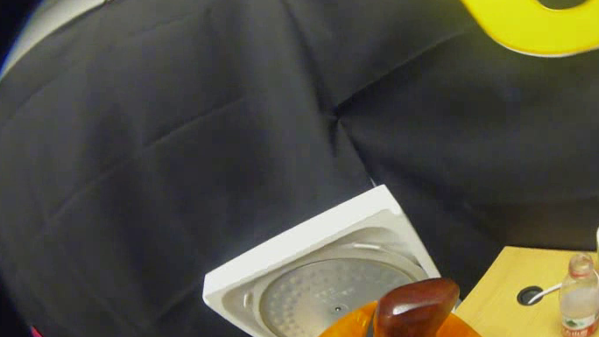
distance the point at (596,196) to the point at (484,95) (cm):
29
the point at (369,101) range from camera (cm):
61
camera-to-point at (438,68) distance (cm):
43
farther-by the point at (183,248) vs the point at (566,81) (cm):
72
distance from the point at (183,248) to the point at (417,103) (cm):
95
